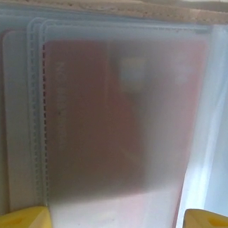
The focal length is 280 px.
the sleeves @ 126,139 in-plane fingertip correction: 0 in to the right; 1 in up
